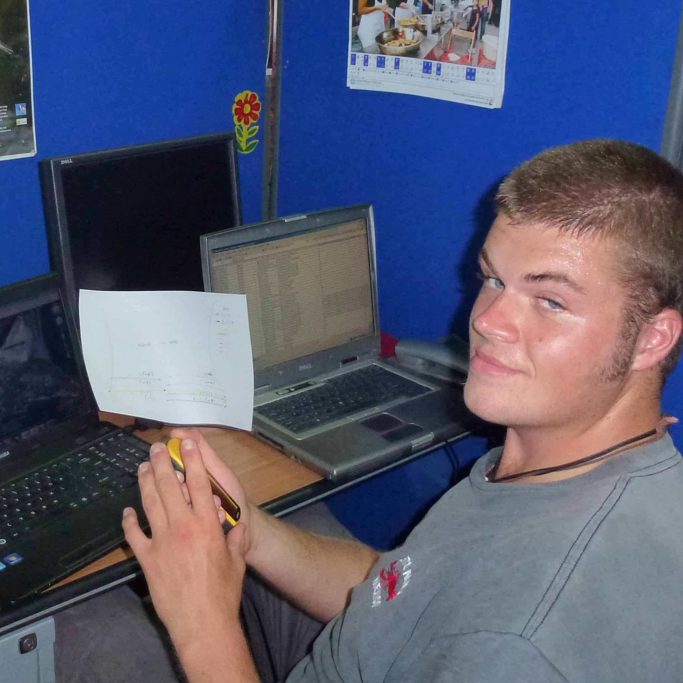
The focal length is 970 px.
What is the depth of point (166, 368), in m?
1.541
